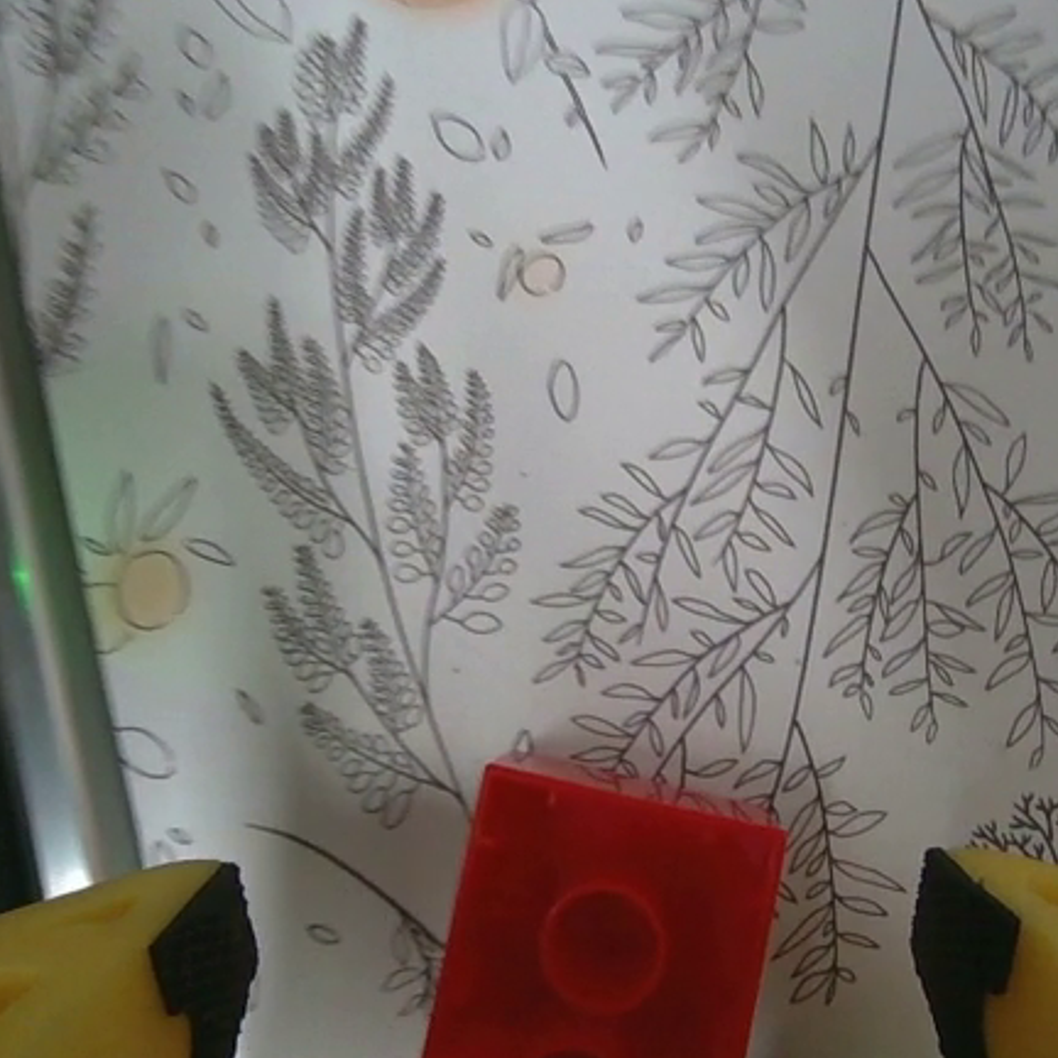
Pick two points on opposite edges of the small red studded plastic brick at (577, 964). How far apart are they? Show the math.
True size: about 3.2 cm
Edges: (449, 939), (756, 1000)
Size in pixels = sqrt((756 - 449)^2 + (1000 - 939)^2) = 313 px
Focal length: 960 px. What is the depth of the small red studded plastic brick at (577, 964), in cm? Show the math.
Depth = focal length * true size / size in pixels = 960 * 3.2 / 313 = 9.8 cm
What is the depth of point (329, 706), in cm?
12.4
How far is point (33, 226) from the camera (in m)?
0.137
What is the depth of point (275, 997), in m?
0.119
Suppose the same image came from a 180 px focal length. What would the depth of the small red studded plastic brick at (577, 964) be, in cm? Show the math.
Depth = focal length * true size / size in pixels = 180 * 3.2 / 313 = 1.8 cm
